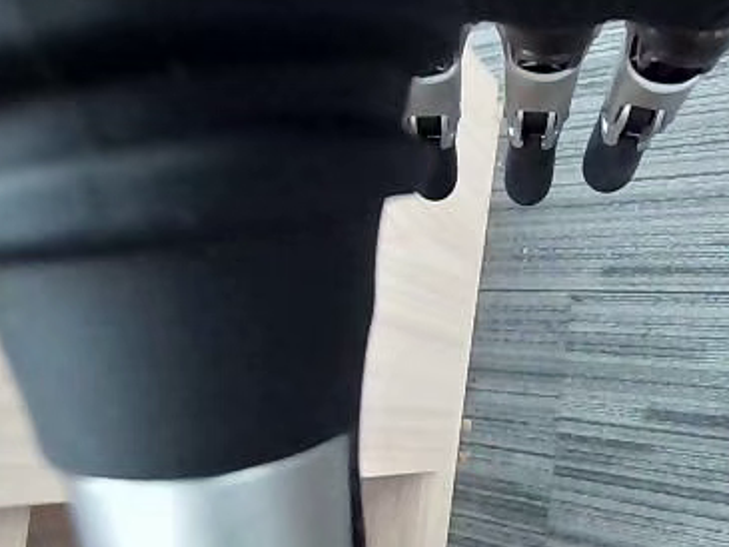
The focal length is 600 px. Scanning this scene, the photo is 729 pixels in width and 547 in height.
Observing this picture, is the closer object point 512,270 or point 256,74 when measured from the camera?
point 256,74

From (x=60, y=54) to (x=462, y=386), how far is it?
0.669 meters

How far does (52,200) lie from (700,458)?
0.607 m

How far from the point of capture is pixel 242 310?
55 millimetres

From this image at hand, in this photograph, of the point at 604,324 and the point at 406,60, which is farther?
the point at 604,324

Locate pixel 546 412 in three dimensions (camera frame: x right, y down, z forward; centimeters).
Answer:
(19.8, 15.1, 62.4)

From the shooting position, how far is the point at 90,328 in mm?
56

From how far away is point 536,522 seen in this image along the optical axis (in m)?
0.601

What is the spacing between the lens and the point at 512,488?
0.627m

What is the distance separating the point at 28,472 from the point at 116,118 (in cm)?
32.7

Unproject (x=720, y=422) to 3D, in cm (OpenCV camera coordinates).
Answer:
(33.4, 13.8, 51.6)

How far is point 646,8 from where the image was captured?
80mm

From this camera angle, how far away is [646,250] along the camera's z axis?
59.9cm

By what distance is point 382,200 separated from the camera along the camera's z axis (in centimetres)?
6.4

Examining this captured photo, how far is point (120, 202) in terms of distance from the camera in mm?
50

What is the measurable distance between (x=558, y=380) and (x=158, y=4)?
24.96 inches

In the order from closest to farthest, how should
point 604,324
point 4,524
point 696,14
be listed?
point 696,14 → point 4,524 → point 604,324

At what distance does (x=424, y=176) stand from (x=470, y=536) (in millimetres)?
661

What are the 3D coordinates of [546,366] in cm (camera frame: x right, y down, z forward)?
(20.0, 10.1, 63.6)

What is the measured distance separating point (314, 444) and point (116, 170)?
0.032 m

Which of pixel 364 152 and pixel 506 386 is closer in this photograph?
pixel 364 152

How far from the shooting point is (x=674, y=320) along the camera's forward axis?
56.5cm

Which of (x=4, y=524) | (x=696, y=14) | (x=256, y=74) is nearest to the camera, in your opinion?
(x=256, y=74)
